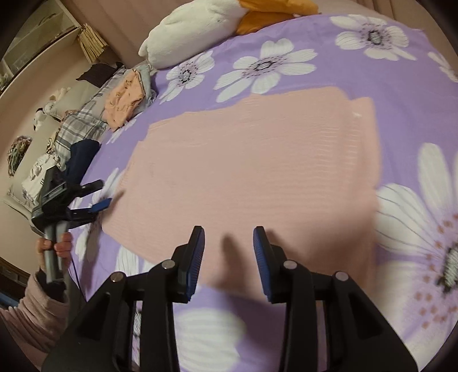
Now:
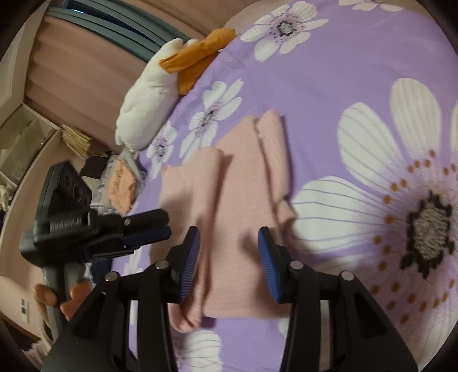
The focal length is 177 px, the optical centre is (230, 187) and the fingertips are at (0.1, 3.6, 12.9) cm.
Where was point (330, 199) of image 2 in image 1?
[407, 208]
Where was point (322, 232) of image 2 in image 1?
[397, 233]
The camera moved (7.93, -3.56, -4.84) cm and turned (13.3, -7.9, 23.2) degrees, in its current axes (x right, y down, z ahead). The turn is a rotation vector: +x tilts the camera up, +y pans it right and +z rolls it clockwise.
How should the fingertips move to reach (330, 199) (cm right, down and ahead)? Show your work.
Match in image 1: (407, 208)
Lens distortion: too large to triangulate
Depth ≈ 11.5 cm
Right of the camera ≈ 7.4 cm
Down from the camera ≈ 0.9 cm
From the fingertips = (right, down, depth) - fingertips = (7.4, 0.9, 11.5) - (0.1, 3.6, 12.9) = (7.3, -2.7, -1.4) cm
Between the fingers? no
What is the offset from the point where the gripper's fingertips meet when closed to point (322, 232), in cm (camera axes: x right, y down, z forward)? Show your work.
Match in image 1: (397, 233)
Lens distortion: too large to triangulate
Depth ≈ 11.0 cm
Right of the camera ≈ 6.5 cm
Down from the camera ≈ 3.2 cm
From the fingertips = (right, down, depth) - fingertips = (6.5, 3.2, 11.0) - (0.1, 3.6, 12.9) = (6.4, -0.4, -1.9) cm
Between the fingers? no
